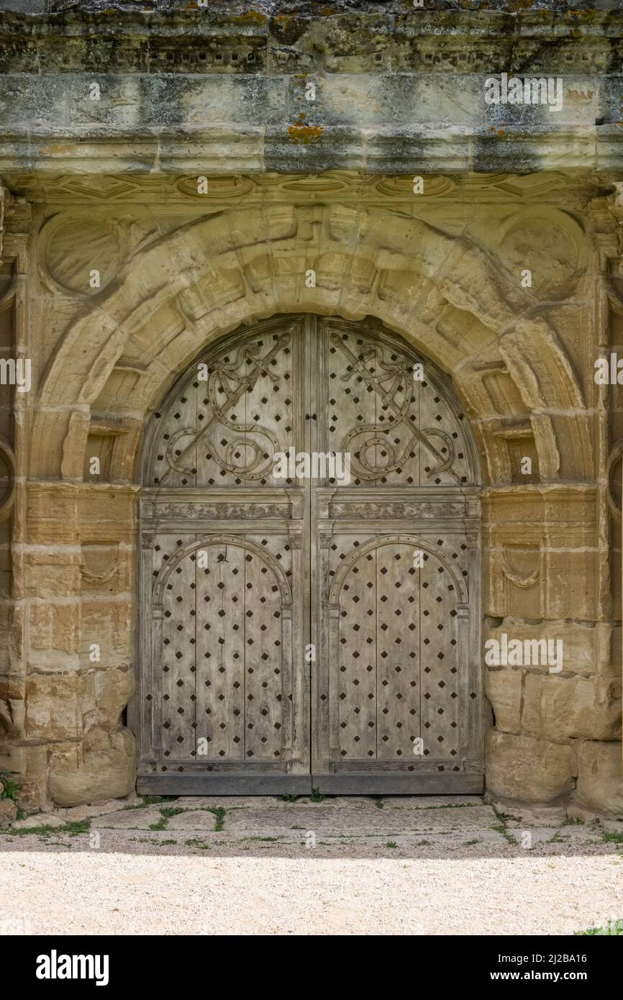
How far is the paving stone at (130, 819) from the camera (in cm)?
580.5
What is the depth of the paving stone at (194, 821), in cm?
580.9
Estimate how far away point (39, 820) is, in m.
5.609
